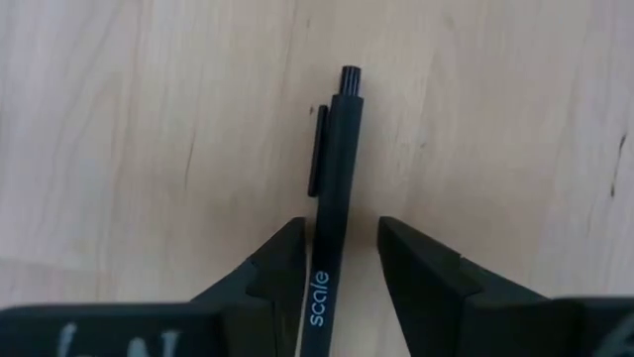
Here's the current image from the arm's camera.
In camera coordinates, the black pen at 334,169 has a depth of 99 millimetres.
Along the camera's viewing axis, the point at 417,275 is 80 millimetres out.
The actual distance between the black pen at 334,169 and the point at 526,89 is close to 67 millimetres.
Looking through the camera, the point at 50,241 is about 111 millimetres away.
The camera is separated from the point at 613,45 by 99 millimetres.
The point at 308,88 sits 104 millimetres from the camera.
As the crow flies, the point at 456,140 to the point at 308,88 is 51 millimetres.
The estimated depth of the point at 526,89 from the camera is 101 millimetres.
